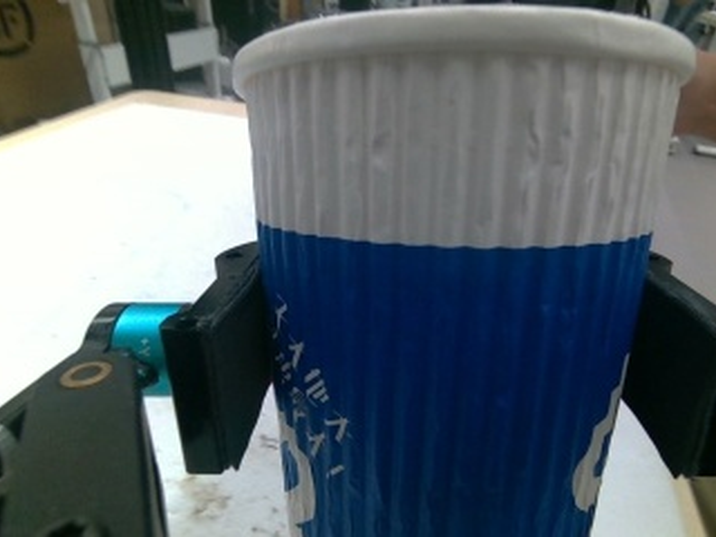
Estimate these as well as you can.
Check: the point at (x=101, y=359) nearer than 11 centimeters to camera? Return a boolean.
true
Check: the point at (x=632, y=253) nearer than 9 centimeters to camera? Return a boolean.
true
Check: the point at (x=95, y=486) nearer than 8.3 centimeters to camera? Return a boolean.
true
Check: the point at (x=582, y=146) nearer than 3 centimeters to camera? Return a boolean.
false
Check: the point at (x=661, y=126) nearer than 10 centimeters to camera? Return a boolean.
true
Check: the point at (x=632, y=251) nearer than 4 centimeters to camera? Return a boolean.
false
